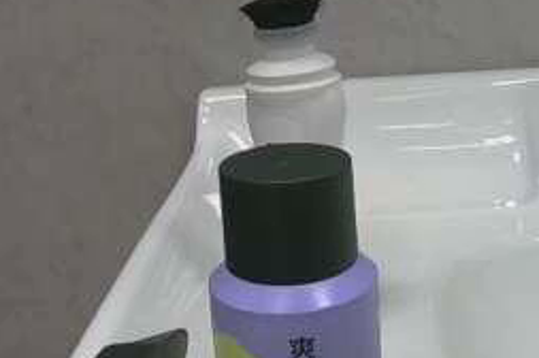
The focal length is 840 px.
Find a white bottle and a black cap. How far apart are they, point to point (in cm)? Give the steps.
White bottle: pixel (292, 86), depth: about 33.1 cm
Black cap: pixel (288, 216), depth: about 19.2 cm
Gap across the image: about 4.1 cm
Depth gap = 33.1 - 19.2 = 13.9 cm
Total distance = sqrt(gap across the image^2 + depth gap^2) = sqrt(4.1^2 + 13.9^2) = 14.5 cm
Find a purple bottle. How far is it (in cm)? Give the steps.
Location: (292, 288)
Opposite edges: (209, 283), (377, 278)
Size in the image = sqrt((377 - 209)^2 + (283 - 278)^2) = 168 px
Actual size: about 4.1 cm
Depth = focal length * actual size / size in the image = 840 * 4.1 / 168 = 20.5 cm
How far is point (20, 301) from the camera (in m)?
0.612
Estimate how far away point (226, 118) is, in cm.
54.0
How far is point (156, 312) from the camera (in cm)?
33.0
